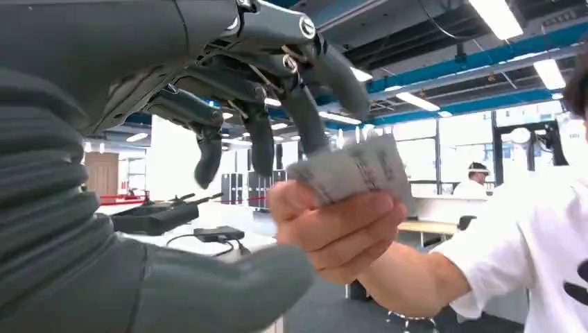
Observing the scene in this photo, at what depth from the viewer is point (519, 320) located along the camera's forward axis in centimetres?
221.3

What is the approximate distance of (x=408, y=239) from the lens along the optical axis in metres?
2.50

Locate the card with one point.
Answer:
(350, 169)
